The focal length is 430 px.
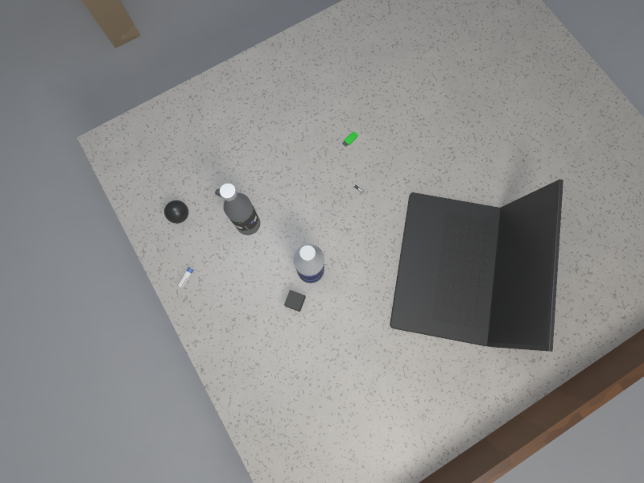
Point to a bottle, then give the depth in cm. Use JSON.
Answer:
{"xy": [240, 210], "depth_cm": 89.3}

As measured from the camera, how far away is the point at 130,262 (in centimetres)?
170.9

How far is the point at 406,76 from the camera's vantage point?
3.763 feet

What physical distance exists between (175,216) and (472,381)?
78.3 centimetres

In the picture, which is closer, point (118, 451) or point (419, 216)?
point (419, 216)

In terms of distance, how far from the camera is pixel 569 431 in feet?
5.088

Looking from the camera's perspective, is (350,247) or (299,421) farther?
(350,247)

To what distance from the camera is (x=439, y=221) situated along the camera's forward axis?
103.9cm

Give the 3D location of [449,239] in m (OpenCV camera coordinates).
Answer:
(0.307, -0.005, 1.028)

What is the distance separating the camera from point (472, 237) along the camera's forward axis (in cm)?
102.9

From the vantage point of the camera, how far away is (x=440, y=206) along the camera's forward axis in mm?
1048

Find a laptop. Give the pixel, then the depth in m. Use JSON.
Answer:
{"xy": [480, 270], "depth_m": 1.010}

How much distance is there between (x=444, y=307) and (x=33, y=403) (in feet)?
5.071

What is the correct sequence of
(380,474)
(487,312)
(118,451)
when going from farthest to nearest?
1. (118,451)
2. (487,312)
3. (380,474)

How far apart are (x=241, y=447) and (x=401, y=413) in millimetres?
358

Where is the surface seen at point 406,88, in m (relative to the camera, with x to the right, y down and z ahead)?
(0.224, -0.406, 1.138)

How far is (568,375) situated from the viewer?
37.99 inches

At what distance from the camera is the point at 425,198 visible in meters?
1.053

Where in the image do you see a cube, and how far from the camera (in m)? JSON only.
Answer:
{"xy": [295, 300], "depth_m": 0.971}

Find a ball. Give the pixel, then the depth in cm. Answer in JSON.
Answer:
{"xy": [176, 212], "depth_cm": 100.6}

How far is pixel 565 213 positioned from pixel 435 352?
0.475 metres
